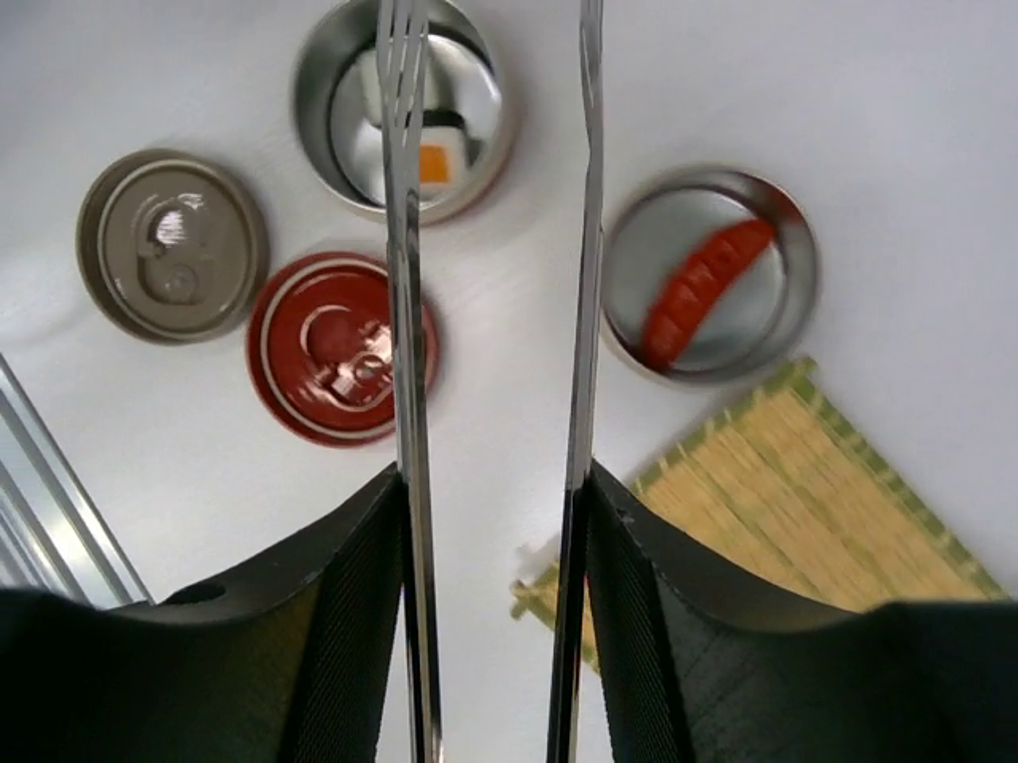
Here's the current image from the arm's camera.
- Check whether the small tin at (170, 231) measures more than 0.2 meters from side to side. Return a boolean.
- False
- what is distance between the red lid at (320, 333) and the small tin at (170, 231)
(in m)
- I'd say 0.11 meters.
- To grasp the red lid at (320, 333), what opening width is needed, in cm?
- That'd be about 9 centimeters.
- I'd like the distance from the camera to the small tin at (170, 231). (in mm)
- It's roughly 382 millimeters from the lens.
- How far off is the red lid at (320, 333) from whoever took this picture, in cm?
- Around 38 centimeters.
